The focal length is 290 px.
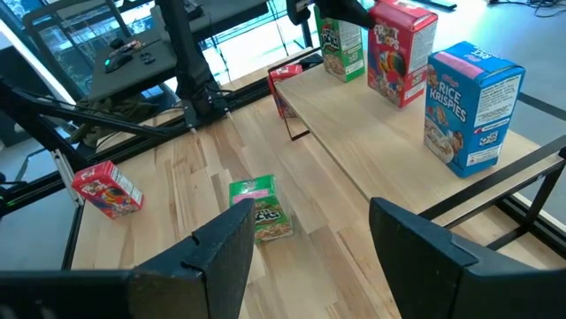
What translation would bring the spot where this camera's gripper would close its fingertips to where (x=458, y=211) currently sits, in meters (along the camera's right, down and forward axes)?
(0.143, 0.027, 0.147)

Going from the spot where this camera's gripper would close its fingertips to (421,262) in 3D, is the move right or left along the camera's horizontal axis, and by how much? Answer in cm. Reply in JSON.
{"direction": "right", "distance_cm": 2.2}

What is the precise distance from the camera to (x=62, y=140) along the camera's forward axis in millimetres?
709

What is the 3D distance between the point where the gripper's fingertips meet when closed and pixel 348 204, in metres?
0.417

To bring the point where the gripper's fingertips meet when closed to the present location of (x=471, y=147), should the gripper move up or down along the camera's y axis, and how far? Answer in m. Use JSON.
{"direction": "up", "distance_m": 0.031}

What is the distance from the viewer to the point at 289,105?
1.683 feet

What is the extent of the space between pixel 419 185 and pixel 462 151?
0.196 ft

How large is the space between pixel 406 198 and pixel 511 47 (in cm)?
262.0

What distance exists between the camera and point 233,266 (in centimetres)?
7.9

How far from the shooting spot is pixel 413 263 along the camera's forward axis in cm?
7.4

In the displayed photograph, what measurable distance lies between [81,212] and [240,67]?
260.9 centimetres

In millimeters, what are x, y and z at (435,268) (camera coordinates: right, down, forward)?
(33, 25, 64)

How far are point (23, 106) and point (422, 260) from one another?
84.5 cm

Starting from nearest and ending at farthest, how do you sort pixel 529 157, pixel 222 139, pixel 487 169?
pixel 529 157, pixel 487 169, pixel 222 139

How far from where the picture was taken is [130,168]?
29.86 inches

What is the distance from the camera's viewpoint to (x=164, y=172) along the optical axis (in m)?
0.711

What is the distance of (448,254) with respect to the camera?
2.43 inches

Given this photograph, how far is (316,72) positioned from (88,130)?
736 millimetres

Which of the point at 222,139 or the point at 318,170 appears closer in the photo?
the point at 318,170

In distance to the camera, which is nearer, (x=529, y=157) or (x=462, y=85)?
(x=462, y=85)

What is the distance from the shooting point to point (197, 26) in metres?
1.041

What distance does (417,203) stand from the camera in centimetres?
31.0

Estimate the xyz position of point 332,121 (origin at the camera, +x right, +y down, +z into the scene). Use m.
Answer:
(0.069, -0.060, 0.445)

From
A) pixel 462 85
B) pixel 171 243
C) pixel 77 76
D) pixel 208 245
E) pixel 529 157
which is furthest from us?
pixel 77 76

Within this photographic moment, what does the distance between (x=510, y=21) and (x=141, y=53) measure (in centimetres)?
294.0

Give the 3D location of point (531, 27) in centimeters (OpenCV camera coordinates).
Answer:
(198.5, -108.4, 231.0)

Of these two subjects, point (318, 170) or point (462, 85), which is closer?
point (462, 85)
